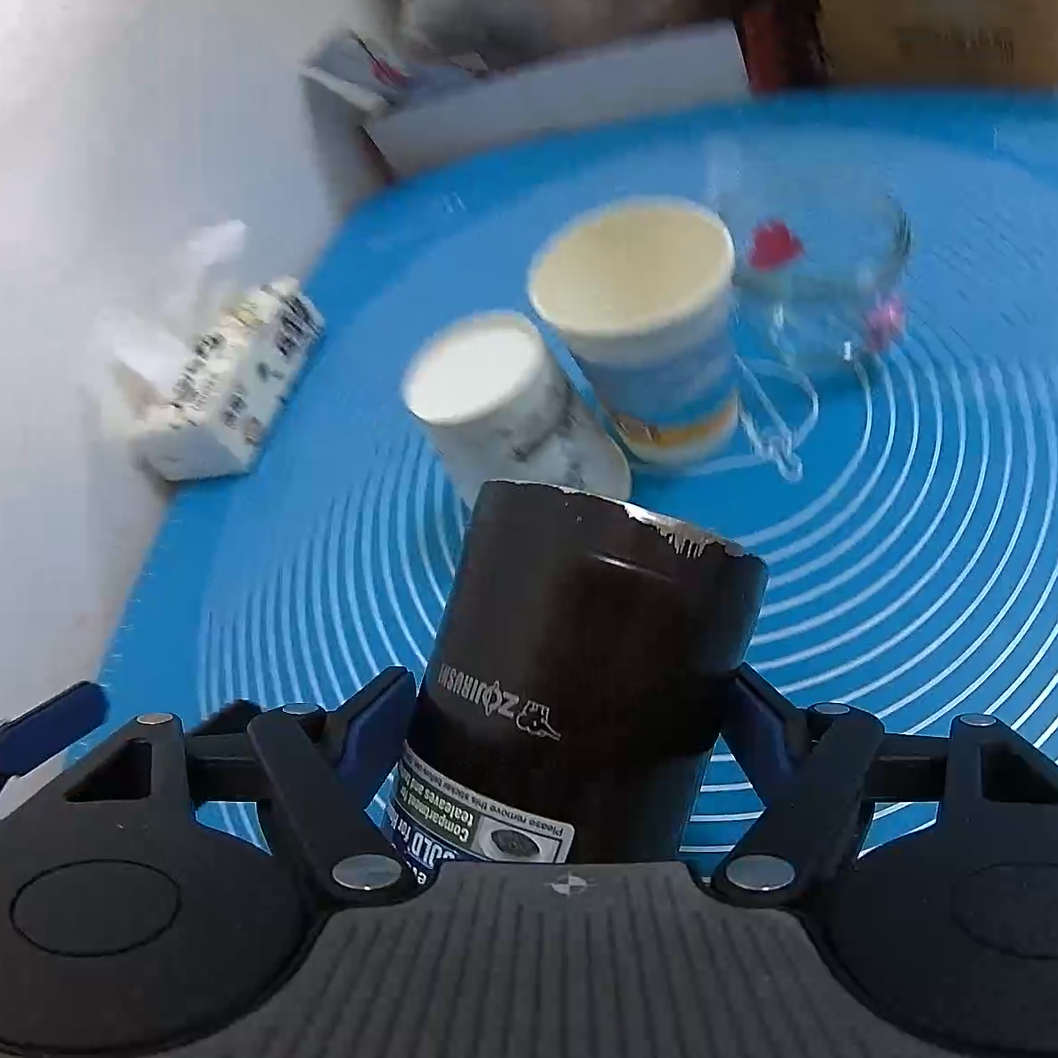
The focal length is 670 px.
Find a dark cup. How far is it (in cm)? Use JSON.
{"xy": [586, 666], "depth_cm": 10.0}
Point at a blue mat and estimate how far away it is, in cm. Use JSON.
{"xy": [1019, 524], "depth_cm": 19.9}
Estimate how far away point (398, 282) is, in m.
0.44
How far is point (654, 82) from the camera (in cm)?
44.8
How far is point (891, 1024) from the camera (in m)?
0.04
